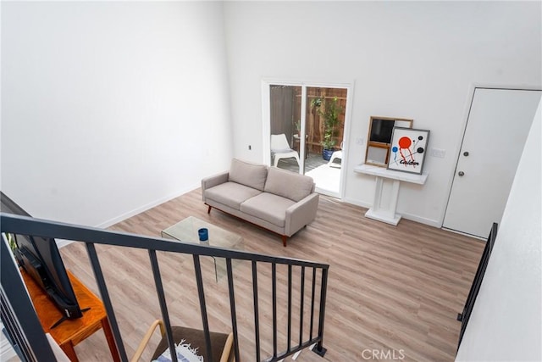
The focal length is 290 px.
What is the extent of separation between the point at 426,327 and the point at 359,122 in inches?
116

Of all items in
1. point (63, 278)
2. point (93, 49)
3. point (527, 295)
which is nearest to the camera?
point (527, 295)

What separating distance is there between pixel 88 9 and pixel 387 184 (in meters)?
4.69

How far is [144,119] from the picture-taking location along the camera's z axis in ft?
14.5

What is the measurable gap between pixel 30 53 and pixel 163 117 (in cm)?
183

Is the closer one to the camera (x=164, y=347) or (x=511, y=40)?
(x=164, y=347)

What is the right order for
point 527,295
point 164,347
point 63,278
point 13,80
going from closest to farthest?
point 527,295, point 63,278, point 164,347, point 13,80

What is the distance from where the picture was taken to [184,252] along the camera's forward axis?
0.77 m

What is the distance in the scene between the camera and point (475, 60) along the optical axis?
3447 mm

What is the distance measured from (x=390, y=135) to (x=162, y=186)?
383 centimetres

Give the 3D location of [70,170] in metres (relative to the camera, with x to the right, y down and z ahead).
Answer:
(-2.61, -0.13, 3.71)

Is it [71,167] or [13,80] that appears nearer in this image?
[13,80]

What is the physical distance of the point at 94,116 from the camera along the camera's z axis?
3809 millimetres

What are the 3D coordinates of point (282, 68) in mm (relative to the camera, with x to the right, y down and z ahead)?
(200, -1968, 4980)

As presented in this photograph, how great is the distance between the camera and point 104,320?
1.76 metres

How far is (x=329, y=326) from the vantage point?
8.73 ft

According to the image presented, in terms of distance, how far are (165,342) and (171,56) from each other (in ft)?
13.7

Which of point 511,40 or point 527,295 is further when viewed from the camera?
point 511,40

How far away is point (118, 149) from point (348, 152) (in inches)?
140

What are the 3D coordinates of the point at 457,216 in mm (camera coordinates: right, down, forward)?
(2651, 505, 4047)

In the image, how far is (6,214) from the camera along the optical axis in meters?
0.45

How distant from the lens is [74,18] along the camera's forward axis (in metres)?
3.39

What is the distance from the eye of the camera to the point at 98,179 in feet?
13.2
